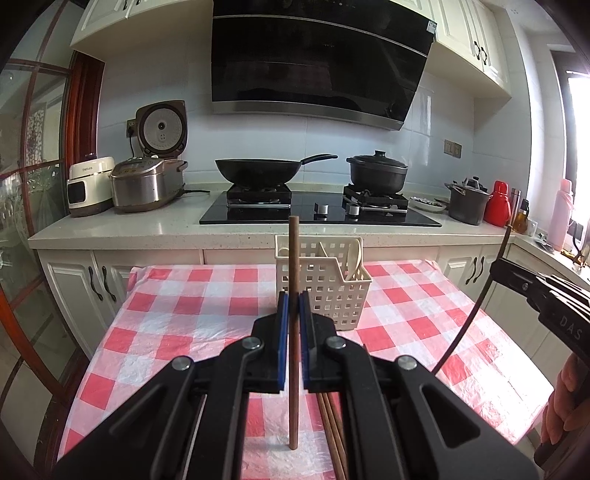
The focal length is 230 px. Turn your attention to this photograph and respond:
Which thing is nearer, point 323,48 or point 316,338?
point 316,338

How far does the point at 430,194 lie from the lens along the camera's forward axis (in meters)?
1.225

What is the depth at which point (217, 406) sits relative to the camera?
0.045m

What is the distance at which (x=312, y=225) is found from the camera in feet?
1.968

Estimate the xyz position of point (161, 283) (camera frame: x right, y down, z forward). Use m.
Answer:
(-0.310, 0.093, 0.462)

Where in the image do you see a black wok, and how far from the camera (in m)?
[257,171], 0.669 m

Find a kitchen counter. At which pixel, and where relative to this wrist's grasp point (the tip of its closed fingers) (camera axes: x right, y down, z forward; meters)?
(147,225), offset (-0.420, -0.085, 0.424)

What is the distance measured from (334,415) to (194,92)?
1.228 m

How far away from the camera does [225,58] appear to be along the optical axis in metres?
0.634

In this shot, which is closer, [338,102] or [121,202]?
[121,202]

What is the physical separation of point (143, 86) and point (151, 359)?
1.211 metres

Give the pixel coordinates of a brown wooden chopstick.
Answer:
(294, 369)

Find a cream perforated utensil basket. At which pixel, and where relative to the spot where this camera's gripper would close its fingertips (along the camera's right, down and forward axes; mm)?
(325,284), offset (45, 25, 195)

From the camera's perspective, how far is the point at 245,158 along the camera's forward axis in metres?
1.009

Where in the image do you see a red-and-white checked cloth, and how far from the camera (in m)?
(192, 317), 0.377 m

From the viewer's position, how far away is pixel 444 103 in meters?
0.998

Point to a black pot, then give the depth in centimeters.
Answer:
[377, 171], 74.1 centimeters

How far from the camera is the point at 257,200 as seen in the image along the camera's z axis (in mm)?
733

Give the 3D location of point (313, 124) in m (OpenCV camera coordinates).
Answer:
(0.094, -0.570, 0.990)

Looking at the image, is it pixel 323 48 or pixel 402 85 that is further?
pixel 402 85

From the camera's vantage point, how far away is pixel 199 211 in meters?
0.692

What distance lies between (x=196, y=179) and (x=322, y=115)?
66.5 cm

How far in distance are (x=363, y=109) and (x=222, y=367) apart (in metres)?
1.096
